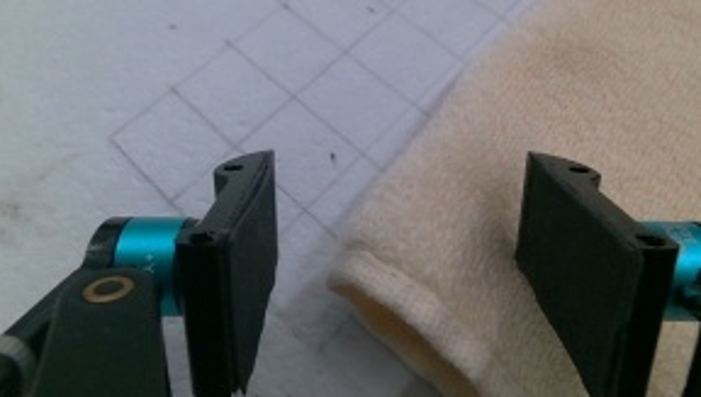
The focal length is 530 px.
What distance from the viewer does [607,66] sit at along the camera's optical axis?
12.9 cm

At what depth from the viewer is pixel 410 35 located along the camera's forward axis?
0.143m

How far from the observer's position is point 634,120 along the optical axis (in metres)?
0.120

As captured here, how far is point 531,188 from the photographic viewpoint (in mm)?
94

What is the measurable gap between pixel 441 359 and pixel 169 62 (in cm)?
10.0

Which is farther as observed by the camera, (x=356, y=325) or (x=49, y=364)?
(x=356, y=325)

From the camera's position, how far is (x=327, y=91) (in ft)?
0.443

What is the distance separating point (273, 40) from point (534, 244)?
88 millimetres

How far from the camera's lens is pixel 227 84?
0.135m

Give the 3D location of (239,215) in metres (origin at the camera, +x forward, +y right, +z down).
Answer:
(0.076, -0.016, 0.002)

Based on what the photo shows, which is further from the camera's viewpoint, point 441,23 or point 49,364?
point 441,23

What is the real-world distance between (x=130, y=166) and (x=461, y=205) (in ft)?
0.255

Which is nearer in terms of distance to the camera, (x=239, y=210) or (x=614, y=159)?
(x=239, y=210)

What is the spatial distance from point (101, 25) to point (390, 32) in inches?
3.12

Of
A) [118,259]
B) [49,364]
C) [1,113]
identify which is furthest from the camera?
[1,113]

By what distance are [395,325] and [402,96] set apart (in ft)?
0.200

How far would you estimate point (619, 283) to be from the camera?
0.071 m

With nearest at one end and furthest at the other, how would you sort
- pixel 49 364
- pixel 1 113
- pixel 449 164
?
pixel 49 364
pixel 449 164
pixel 1 113

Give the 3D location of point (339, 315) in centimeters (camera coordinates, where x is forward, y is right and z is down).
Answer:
(11.3, -0.2, 2.5)

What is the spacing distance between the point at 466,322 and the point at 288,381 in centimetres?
3.9

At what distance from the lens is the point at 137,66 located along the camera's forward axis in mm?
136

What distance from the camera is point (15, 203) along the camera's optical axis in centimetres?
12.0

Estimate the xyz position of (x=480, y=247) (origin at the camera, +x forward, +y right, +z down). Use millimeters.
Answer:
(98, 24, 9)
